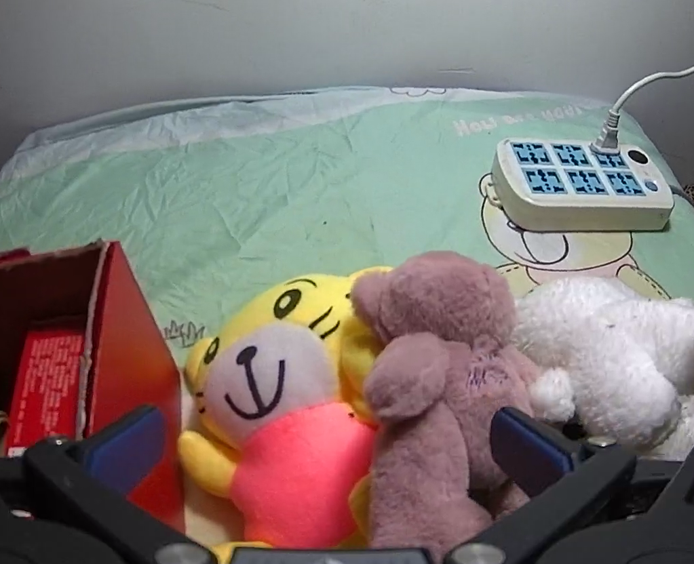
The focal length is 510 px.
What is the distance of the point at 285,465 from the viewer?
0.708ft

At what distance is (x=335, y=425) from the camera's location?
22.2cm

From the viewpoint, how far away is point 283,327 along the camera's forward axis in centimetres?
24.6

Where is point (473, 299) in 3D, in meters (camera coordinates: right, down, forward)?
(0.050, 0.007, 0.193)

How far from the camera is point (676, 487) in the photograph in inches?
2.68

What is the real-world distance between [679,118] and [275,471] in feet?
2.219

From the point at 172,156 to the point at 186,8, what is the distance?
16.2cm

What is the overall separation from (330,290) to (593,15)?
467mm

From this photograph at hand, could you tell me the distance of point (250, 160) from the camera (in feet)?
1.531

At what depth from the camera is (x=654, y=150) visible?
1.570ft

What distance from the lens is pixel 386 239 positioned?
0.397 meters

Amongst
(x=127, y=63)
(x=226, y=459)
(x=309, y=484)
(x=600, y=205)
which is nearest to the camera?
(x=309, y=484)

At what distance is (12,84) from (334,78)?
399 millimetres

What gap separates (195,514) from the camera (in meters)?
0.257

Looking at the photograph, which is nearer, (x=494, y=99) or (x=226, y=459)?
(x=226, y=459)

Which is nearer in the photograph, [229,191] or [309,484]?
[309,484]

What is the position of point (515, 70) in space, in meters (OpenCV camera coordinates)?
(0.195, -0.244, 0.524)

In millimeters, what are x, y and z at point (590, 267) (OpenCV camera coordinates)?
(197, -12, 375)

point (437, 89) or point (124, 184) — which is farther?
point (437, 89)

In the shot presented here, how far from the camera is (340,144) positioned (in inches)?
18.62

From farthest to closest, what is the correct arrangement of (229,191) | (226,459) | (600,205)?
(229,191)
(600,205)
(226,459)

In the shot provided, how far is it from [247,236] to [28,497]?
331mm

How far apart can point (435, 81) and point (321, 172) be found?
200 mm
